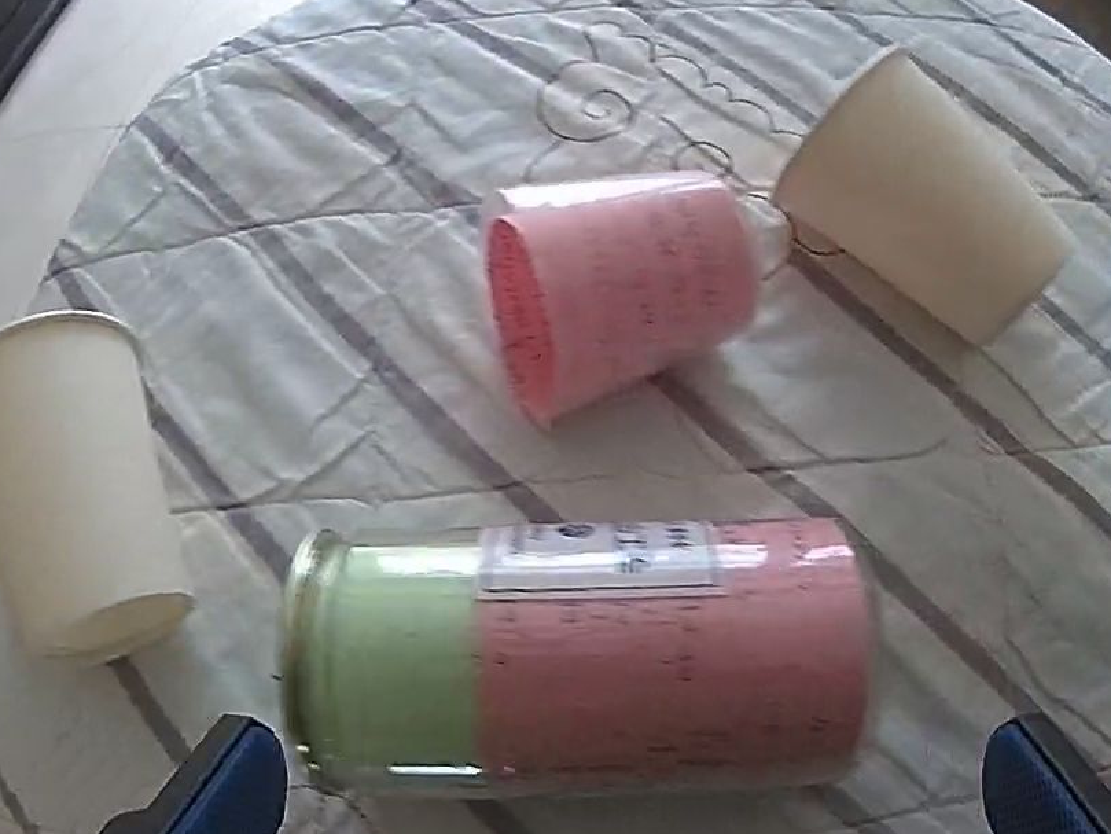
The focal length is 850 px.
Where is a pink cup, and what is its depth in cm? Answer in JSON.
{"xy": [614, 290], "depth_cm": 22.0}
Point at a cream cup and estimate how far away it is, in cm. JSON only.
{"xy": [923, 215], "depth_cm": 24.1}
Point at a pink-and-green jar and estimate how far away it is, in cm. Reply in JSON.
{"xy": [580, 661], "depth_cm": 17.3}
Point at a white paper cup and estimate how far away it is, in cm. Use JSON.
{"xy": [65, 482], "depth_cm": 19.2}
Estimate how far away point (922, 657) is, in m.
0.24
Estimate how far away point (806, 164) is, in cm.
24.4
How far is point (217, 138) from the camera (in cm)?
29.9
